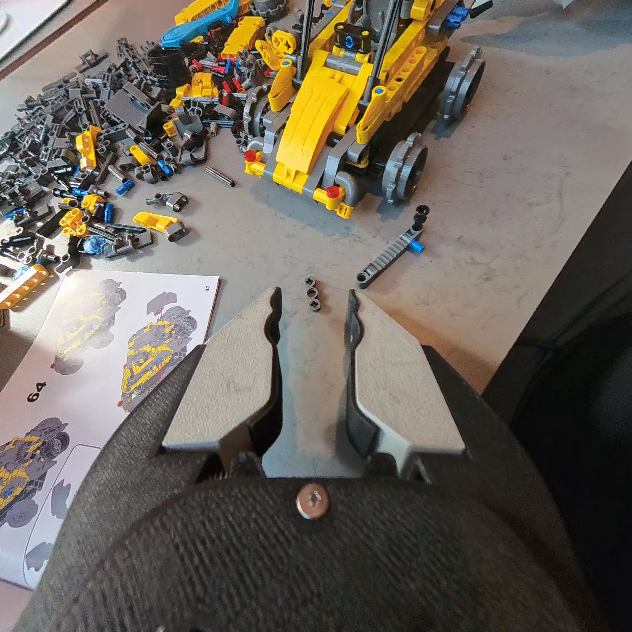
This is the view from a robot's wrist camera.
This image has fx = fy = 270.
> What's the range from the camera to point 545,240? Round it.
16 cm.
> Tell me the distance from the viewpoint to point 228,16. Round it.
27 cm.
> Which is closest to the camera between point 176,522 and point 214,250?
Point 176,522.
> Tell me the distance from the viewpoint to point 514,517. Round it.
5 cm.
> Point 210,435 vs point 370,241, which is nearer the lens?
Point 210,435.
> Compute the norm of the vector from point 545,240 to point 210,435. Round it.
20 cm.
